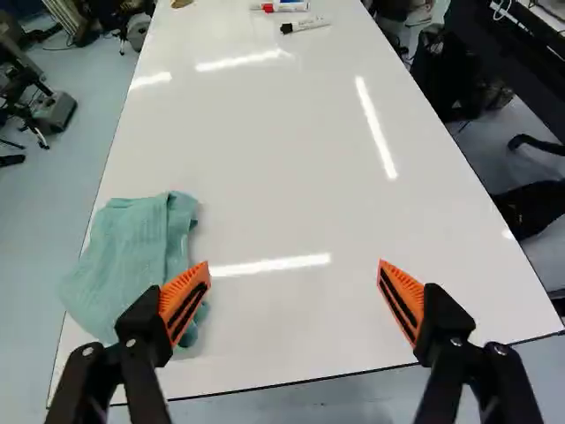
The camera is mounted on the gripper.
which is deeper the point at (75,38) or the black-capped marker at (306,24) The more distant is the point at (75,38).
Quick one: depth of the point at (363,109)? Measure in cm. It's roughly 36.1 cm from the lens.
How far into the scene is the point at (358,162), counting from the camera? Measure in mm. That's 312 mm.
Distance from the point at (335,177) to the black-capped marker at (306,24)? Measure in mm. That's roughly 438 mm.
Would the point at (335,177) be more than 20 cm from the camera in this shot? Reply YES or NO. YES.
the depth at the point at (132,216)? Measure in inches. It's about 11.3 in away.
